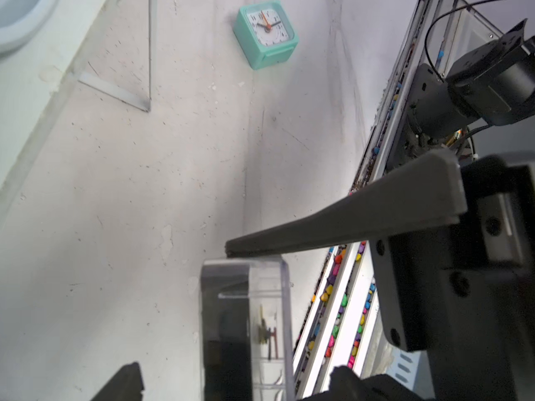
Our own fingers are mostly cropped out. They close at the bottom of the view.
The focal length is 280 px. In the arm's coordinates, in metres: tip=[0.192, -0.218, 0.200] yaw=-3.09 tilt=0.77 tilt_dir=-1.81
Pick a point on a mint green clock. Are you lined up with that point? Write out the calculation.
Mint green clock: at (266, 35)
Spot straight below the gripper: (240, 382)
Gap right in the picture ≈ 0.079 m
Gap up in the picture ≈ 0.320 m
Picture right, in the arm's axes = (cos(yaw), sin(yaw)) = (cos(-3.09), sin(-3.09)) = (-0.999, -0.052)
Picture up, in the arm's axes = (-sin(yaw), cos(yaw)) = (0.052, -0.999)
Move = gap right × picture right + gap up × picture up = 0.079 × (-0.999, -0.052) + 0.320 × (0.052, -0.999) = (-0.062, -0.324) m
Goal = tip + move = (0.192, -0.218) + (-0.062, -0.324) = (0.130, -0.542) m
Length of the move = √((-0.062)² + (-0.324)²) = 0.330 m
Lined up (within 0.02 m)? 0.330 ≥ 0.02, so no
